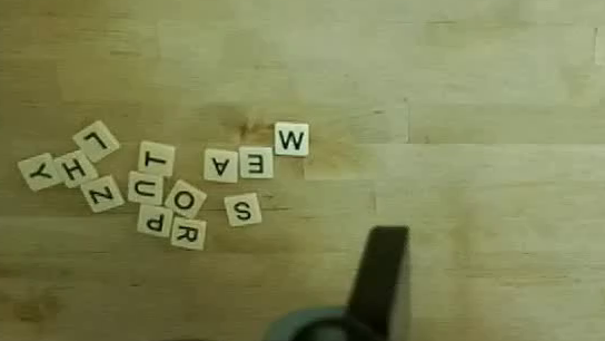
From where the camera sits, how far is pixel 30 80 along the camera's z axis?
0.487 m

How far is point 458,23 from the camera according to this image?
17.32 inches

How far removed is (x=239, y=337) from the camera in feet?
1.740

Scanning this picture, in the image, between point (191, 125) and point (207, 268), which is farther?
point (207, 268)

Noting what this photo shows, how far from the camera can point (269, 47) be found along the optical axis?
460 millimetres

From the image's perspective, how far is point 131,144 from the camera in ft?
1.615

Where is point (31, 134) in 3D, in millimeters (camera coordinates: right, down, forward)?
(-147, -20, 498)

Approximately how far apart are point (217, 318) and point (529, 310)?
0.639 ft

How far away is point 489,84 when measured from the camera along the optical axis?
1.473 ft

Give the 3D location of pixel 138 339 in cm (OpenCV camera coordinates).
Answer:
(-9.9, 10.5, 54.0)

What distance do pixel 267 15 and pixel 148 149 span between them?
10.4 cm

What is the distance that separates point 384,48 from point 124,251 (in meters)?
0.199

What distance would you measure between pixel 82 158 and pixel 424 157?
192 millimetres

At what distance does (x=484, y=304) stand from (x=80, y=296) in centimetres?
24.6

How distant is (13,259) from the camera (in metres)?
0.530

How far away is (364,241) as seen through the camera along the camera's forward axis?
19.50 inches

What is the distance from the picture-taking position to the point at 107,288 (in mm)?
529

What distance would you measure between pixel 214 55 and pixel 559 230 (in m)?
0.224

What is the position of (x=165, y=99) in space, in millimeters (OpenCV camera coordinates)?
(-74, -39, 480)

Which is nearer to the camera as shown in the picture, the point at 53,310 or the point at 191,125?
the point at 191,125

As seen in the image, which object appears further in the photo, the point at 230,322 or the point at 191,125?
the point at 230,322
